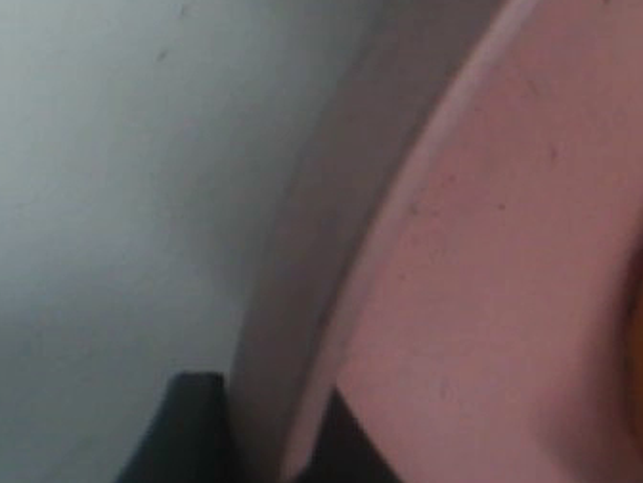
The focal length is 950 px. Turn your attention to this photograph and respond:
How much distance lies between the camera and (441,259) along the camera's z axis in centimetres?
11.6

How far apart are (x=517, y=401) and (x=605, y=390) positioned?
0.055 feet

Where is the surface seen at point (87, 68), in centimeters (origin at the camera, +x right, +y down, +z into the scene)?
(-4.7, -3.5, 18.9)

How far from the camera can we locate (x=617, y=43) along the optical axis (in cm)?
11.6

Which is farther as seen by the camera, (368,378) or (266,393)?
(368,378)

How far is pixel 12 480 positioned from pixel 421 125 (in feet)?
0.569

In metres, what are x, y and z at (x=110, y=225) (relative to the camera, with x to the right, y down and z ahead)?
(-0.046, -0.004, 0.206)

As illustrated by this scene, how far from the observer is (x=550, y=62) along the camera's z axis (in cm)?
11.2

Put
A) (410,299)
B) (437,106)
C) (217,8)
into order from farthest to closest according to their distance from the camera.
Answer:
(217,8), (410,299), (437,106)

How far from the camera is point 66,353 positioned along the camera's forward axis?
21.3 cm

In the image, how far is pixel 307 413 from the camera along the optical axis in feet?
0.291

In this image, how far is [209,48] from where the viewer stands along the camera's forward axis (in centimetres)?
20.3

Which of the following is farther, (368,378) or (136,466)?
(368,378)

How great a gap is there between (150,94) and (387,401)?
0.342 feet

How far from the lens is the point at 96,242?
0.206 meters

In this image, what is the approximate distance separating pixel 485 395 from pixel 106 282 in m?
0.109

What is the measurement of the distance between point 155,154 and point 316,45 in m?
0.046

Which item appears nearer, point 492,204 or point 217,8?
point 492,204

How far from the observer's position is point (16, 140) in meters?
0.187

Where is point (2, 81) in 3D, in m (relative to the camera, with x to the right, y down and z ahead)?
(-0.062, -0.031, 0.180)

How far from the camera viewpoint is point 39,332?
0.207m

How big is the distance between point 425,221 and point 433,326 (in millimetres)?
15

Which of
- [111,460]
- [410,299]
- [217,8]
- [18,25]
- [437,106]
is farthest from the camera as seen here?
[111,460]
